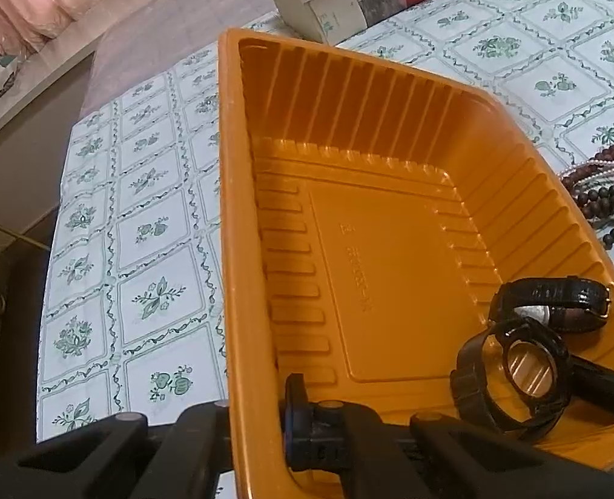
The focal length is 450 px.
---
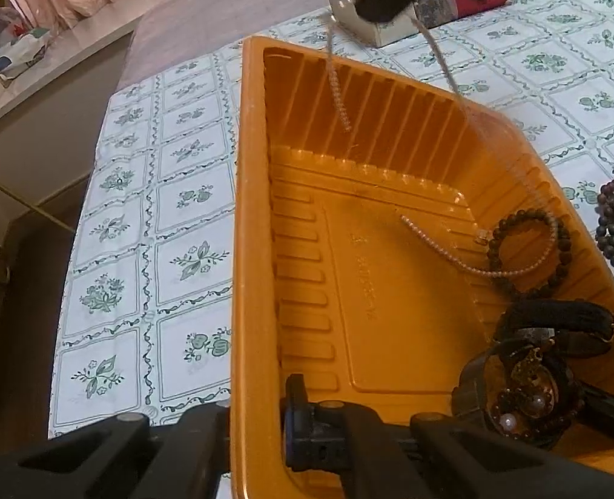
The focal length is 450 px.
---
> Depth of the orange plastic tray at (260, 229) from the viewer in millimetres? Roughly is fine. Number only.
155
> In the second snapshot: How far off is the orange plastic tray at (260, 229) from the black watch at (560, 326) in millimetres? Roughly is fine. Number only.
154
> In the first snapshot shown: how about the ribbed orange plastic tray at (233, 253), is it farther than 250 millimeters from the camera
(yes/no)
No
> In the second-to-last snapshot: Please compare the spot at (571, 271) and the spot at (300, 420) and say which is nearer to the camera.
spot at (300, 420)
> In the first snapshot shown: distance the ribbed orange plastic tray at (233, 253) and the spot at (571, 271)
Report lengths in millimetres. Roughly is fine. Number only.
188
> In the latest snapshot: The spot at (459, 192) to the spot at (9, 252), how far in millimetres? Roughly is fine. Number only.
1618
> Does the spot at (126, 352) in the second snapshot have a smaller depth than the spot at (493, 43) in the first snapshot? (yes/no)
Yes
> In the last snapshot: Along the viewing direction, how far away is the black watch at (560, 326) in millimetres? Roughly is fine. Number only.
196
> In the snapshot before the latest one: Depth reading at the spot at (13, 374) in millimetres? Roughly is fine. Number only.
1153
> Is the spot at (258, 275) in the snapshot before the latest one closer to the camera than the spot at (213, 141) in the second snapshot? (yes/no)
Yes
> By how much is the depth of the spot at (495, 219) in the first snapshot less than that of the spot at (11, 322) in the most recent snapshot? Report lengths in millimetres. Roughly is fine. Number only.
952
